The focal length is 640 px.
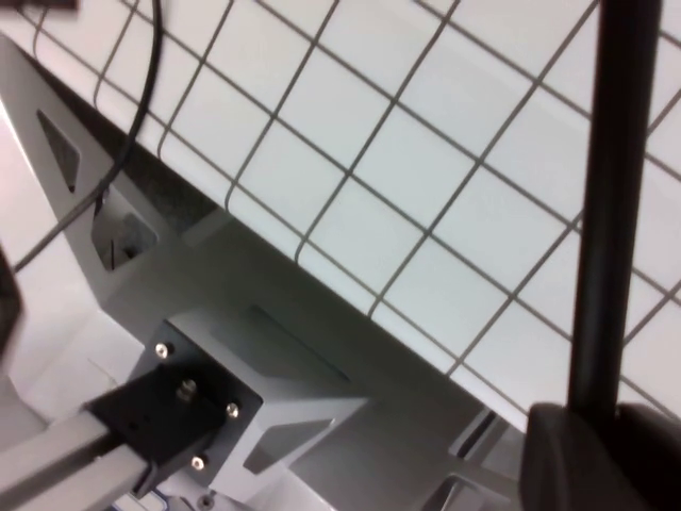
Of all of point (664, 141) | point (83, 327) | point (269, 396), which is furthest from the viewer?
point (83, 327)

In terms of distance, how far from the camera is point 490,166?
0.332m

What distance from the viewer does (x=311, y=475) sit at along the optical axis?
1.820 feet

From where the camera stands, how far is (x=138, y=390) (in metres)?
0.376

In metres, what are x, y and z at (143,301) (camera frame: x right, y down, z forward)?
(-0.188, 0.031, 0.623)

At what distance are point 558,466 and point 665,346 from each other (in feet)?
0.839

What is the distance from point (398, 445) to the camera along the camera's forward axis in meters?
0.641

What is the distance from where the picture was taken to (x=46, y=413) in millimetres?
633

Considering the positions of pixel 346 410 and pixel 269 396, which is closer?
pixel 269 396

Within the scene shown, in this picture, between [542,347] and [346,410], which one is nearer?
[542,347]

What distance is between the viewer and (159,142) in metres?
0.397

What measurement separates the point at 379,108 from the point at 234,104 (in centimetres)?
8.6

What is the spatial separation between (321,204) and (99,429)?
16.8cm

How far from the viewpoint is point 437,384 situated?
0.749 meters

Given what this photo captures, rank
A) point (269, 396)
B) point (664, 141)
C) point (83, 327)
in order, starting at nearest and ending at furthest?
1. point (664, 141)
2. point (269, 396)
3. point (83, 327)

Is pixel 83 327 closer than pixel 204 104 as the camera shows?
No

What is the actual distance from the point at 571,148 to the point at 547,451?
24.9 cm

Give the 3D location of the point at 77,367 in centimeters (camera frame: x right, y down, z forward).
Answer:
(-24.6, 9.3, 61.3)

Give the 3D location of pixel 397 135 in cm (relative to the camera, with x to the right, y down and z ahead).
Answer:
(3.2, -7.2, 34.5)

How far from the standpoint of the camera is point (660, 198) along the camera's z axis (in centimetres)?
30.5

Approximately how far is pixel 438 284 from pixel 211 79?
0.579ft

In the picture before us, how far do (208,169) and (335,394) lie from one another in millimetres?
258

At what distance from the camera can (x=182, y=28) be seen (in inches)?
14.90
